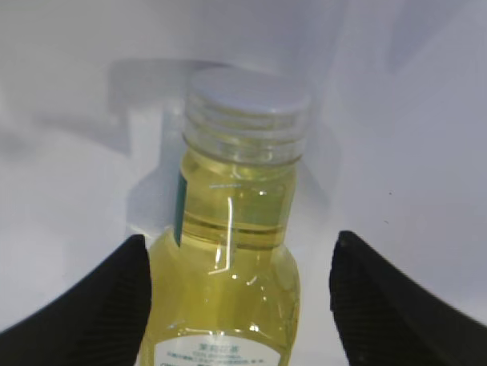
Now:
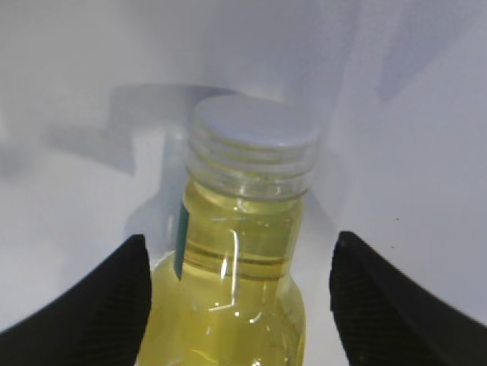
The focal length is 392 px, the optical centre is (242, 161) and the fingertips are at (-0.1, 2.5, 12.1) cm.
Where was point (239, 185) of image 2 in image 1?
[234, 152]
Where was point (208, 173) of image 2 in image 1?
[204, 141]
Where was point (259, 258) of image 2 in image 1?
[255, 227]
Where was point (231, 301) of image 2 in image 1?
[228, 264]
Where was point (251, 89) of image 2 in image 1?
[244, 62]
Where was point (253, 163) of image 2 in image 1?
[246, 129]
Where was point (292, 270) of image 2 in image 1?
[287, 241]
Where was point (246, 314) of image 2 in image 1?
[243, 277]
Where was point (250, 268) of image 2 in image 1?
[245, 236]
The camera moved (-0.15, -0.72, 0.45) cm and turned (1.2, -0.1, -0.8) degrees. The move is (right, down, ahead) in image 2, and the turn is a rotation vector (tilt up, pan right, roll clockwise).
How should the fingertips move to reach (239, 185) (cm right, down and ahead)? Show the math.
In image 1: (234, 152)
Lens distortion: small
Corrected for the turn = (234, 152) rotated by (-1.2, 0.1, 0.8) degrees = (235, 160)
Shift in y = 160 − 185 = -25 px
Pixels from centre = 160 − 161 = -1 px
Depth = (focal length × move down − pixels from centre × move ahead) / shift = (392 × (-0.72) − (-1) × 0.45) / (-25) = (-282.24 − (-0.45)) / (-25) = -281.79 / (-25) = 11.3 cm
Right of the camera = (x − centre x) × depth / focal length = (239 − 242) × 11.3 / 392 = -0.1 cm
Down from the camera = (y − centre y) × depth / focal length = (185 − 161) × 11.3 / 392 = 0.7 cm
Offset = (right, down, depth) − fingertips = (-0.1, 0.7, 11.3) − (-0.1, 2.5, 12.1) = (0.0, -1.8, -0.8) cm
Is that point where the fingertips would close? no
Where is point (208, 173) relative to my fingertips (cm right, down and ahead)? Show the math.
In image 1: (204, 141)
Lens distortion: small
Corrected for the turn = (204, 141) rotated by (-1.2, 0.1, 0.8) degrees = (205, 149)
Shift in y = 149 − 173 = -24 px
Pixels from centre = 149 − 161 = -12 px
Depth = (focal length × move down − pixels from centre × move ahead) / shift = (392 × (-0.72) − (-12) × 0.45) / (-24) = (-282.24 − (-5.4)) / (-24) = -276.84 / (-24) = 11.5 cm
Right of the camera = (x − centre x) × depth / focal length = (208 − 242) × 11.5 / 392 = -1.0 cm
Down from the camera = (y − centre y) × depth / focal length = (173 − 161) × 11.5 / 392 = 0.4 cm
Offset = (right, down, depth) − fingertips = (-1.0, 0.4, 11.5) − (-0.1, 2.5, 12.1) = (-0.9, -2.1, -0.6) cm
Is that point where the fingertips would close? no
